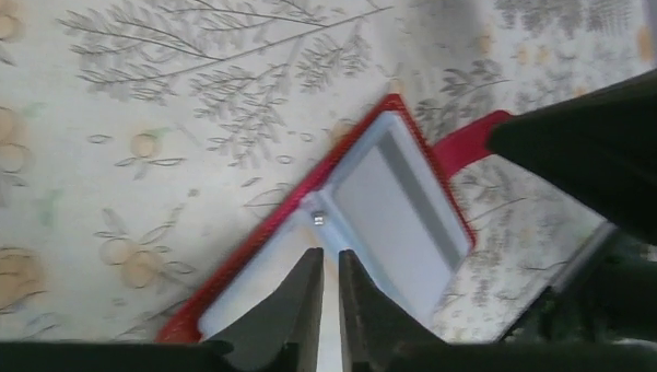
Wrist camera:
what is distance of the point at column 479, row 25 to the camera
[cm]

~29.4 cm

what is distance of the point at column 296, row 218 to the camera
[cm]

~20.0 cm

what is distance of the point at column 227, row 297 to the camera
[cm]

~17.9 cm

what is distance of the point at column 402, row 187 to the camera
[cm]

~23.1 cm

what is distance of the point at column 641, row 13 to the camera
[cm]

~48.3 cm

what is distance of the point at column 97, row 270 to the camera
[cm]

~15.1 cm

